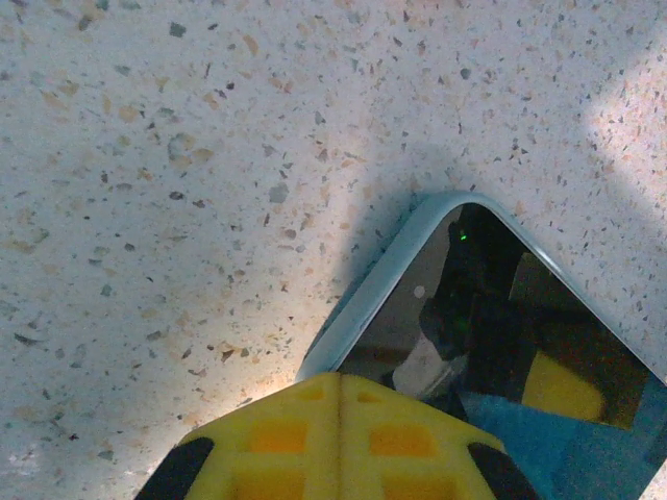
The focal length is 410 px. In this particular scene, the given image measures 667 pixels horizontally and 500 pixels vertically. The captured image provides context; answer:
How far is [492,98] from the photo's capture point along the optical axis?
11.6 centimetres

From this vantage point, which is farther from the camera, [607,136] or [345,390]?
[607,136]

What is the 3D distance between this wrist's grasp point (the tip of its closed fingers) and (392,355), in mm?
18

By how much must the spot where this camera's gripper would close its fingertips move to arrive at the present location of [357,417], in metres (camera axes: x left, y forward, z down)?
(-0.003, -0.023, -0.005)

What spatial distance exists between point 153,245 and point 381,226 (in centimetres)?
5.6

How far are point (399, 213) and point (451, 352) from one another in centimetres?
4.0

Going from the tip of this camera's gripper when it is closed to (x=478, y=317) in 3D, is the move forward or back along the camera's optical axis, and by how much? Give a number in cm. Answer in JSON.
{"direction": "forward", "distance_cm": 1.8}

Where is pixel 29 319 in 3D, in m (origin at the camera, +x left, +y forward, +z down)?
(0.059, 0.078, 0.014)

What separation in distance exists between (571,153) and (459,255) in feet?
0.208

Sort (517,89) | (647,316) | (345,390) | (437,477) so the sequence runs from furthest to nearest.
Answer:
(647,316) > (517,89) > (345,390) > (437,477)

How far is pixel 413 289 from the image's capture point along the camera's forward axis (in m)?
0.101

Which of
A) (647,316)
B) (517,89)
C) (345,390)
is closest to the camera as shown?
(345,390)

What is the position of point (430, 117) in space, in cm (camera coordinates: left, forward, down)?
(-2.6, 10.9, -3.6)

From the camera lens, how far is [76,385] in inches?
3.27

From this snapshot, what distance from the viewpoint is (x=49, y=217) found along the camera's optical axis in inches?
3.04

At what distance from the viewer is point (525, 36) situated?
0.387 feet

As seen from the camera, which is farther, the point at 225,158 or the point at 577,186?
the point at 577,186

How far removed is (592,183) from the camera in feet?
0.456

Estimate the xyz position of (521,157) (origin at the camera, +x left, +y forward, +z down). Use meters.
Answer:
(-0.058, 0.124, -0.028)

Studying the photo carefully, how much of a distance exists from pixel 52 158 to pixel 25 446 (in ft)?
0.189

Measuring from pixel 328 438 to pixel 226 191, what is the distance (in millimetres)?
55

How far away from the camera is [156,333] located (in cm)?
8.8

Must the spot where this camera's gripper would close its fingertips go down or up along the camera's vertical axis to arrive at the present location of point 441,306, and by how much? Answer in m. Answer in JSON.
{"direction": "up", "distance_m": 0.019}

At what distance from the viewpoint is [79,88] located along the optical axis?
7.6 cm

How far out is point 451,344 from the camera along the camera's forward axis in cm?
10.9

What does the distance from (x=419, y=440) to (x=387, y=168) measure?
0.065 meters

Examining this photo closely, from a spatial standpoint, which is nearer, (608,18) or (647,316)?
(608,18)
